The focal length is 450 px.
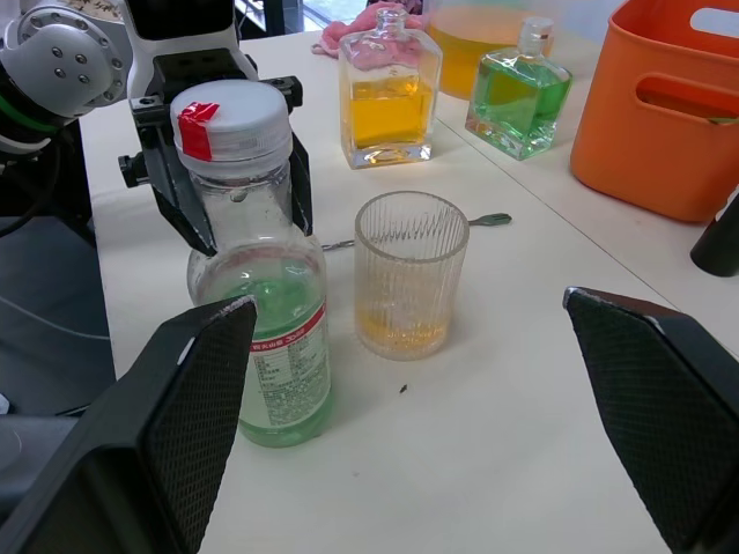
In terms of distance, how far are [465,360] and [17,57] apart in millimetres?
321

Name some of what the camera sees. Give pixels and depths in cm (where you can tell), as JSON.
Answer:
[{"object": "square bottle", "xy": [388, 105], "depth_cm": 44.4}, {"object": "glass", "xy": [412, 272]}, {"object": "long spoon", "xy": [494, 220], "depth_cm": 42.5}]

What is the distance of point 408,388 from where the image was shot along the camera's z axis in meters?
0.301

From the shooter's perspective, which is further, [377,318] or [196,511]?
[377,318]

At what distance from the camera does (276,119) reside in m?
0.146

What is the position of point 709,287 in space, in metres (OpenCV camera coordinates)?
(0.282, 0.009, 0.371)

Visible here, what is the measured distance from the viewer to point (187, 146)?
5.63 inches

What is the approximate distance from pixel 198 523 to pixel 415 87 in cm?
43.7

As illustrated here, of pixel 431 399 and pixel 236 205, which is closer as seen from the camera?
pixel 236 205

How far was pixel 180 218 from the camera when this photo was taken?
17.4 cm

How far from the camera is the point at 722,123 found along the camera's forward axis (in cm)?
35.1

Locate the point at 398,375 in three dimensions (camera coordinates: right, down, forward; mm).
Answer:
(19, 67, 308)

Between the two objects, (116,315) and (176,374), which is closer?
(176,374)

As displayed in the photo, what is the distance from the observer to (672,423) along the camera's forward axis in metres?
0.069

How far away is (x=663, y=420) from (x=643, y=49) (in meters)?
0.388

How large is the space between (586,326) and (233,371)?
72 millimetres

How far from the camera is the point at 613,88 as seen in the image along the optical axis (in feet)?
1.261

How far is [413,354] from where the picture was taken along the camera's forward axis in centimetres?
31.1
